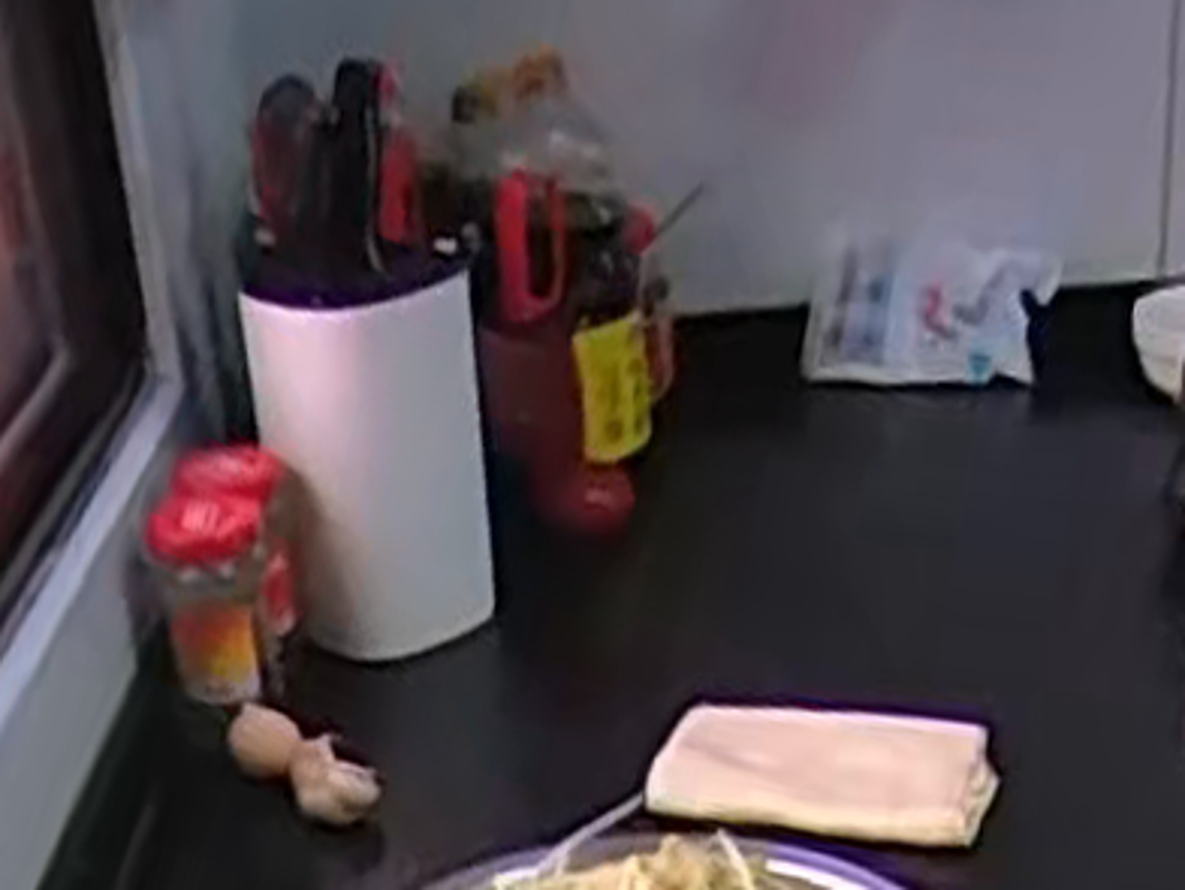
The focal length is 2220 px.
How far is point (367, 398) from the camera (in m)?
1.30
